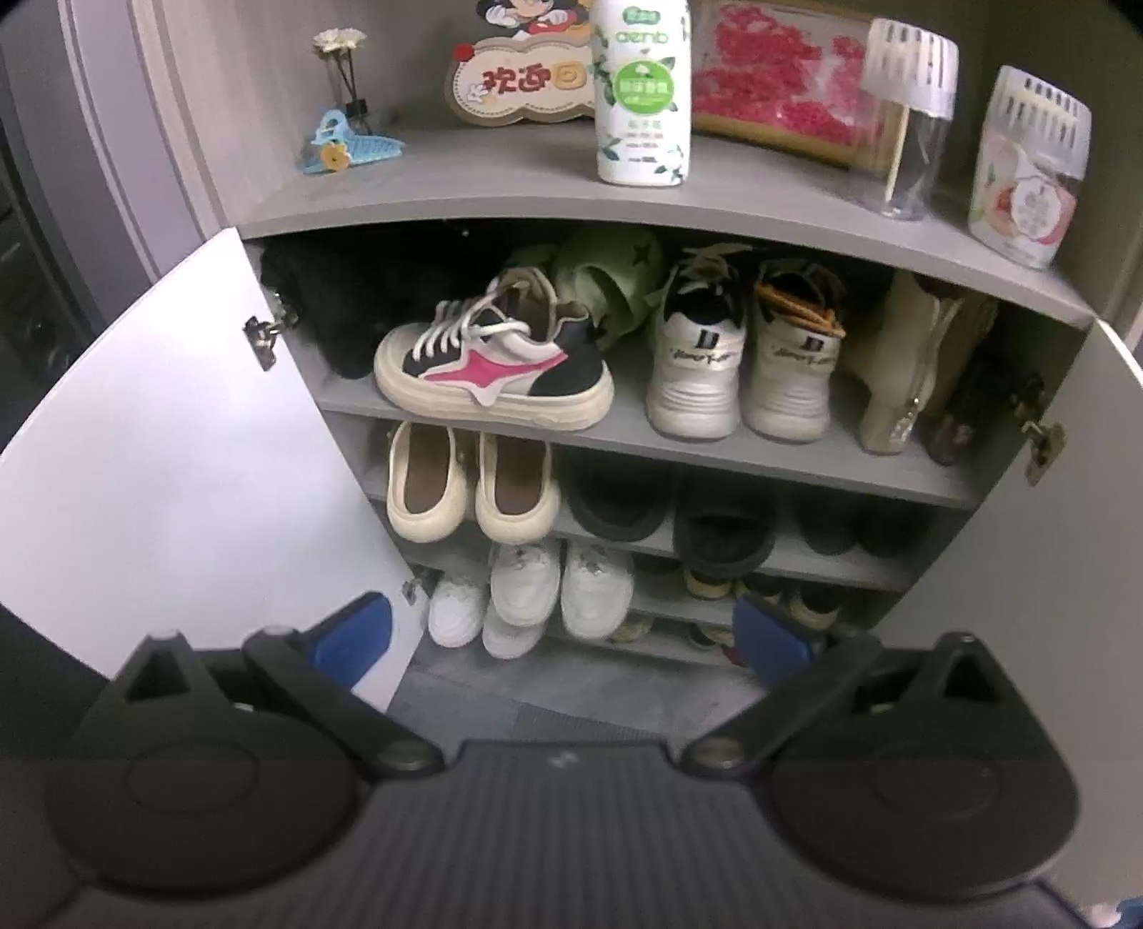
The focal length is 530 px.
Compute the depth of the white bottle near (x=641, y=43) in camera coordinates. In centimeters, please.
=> 22.8
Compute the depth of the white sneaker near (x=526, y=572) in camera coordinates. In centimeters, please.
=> 74.5
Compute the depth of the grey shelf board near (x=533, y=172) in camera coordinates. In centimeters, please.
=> 34.6
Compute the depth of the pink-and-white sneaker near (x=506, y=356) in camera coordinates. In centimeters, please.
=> 44.4
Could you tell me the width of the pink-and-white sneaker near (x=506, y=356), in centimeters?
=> 14.2
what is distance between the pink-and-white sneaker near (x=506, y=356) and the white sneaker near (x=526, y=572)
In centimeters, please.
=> 38.3
